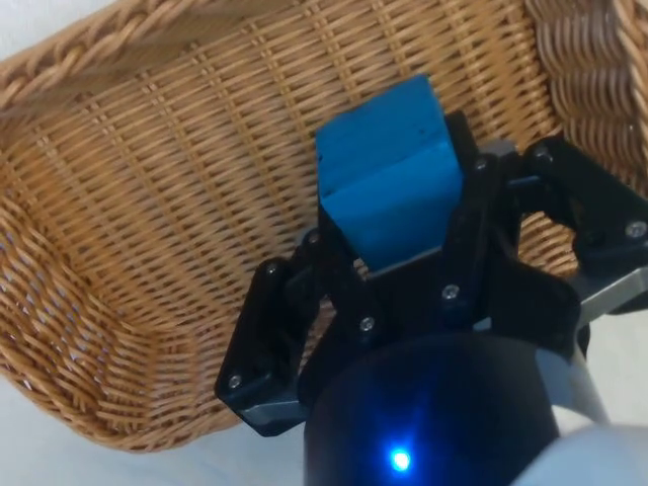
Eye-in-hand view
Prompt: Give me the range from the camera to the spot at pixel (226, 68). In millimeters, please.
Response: 258 millimeters

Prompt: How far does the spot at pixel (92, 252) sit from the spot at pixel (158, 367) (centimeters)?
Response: 7 centimeters

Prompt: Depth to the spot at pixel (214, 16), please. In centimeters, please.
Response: 23 centimeters

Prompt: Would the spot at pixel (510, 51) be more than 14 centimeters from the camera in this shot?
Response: yes

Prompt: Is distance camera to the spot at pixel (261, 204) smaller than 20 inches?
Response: yes

